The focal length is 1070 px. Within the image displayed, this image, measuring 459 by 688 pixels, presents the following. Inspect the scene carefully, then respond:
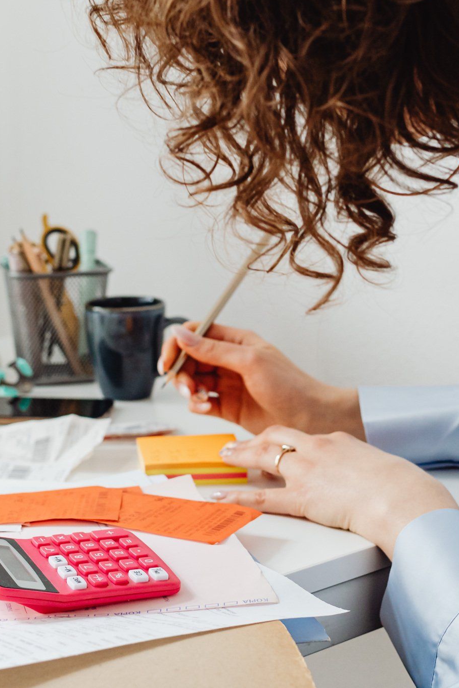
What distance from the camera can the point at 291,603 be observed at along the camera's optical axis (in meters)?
0.70

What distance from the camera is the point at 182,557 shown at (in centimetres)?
77

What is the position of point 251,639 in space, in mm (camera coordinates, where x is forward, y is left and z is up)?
(649, -13, -172)

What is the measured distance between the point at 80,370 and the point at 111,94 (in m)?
0.49

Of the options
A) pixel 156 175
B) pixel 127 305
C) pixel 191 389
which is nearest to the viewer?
pixel 191 389

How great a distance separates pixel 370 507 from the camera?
827 millimetres

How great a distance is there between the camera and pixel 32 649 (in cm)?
61

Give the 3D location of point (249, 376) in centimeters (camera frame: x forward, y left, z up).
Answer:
(105, -2, -3)

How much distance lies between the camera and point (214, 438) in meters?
1.02

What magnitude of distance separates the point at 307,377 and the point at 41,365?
42 centimetres

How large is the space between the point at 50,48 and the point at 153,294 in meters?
0.44

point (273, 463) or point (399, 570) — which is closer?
point (399, 570)

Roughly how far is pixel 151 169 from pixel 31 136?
31 centimetres

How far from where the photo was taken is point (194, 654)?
24.8 inches

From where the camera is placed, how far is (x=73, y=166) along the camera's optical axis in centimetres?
171

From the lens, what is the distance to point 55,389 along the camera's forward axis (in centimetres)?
133

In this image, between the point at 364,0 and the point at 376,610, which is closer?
the point at 364,0

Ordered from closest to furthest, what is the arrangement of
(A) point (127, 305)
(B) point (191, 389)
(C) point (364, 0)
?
(C) point (364, 0) < (B) point (191, 389) < (A) point (127, 305)

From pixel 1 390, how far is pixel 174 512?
514mm

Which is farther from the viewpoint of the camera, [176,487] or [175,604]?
[176,487]

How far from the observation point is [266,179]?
2.23 feet

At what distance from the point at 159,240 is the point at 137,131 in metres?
0.17

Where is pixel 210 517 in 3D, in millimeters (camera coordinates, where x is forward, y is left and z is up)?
(843, 14, -132)
